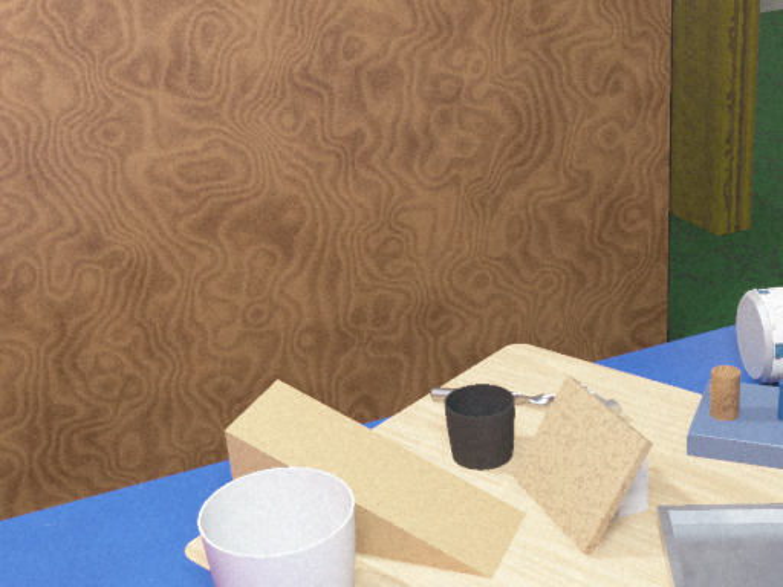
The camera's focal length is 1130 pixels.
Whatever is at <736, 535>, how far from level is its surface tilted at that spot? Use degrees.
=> Roughly 0 deg.
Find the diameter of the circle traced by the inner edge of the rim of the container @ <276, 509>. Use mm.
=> Roughly 91 mm.
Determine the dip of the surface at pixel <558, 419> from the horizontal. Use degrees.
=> Roughly 57 deg.
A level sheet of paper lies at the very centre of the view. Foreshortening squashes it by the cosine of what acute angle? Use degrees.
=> Roughly 67 deg.
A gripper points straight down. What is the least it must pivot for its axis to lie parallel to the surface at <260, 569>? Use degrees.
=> Roughly 3 deg.
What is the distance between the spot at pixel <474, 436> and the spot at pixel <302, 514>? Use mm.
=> Roughly 146 mm.
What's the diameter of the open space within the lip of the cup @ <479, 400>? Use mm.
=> Roughly 48 mm.
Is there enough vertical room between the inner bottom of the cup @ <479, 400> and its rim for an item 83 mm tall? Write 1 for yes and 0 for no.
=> 0
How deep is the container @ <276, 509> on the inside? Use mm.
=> Roughly 59 mm.
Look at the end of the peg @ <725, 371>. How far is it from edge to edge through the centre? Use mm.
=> Roughly 20 mm.
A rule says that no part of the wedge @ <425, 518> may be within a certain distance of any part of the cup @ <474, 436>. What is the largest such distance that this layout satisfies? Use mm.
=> Roughly 40 mm.
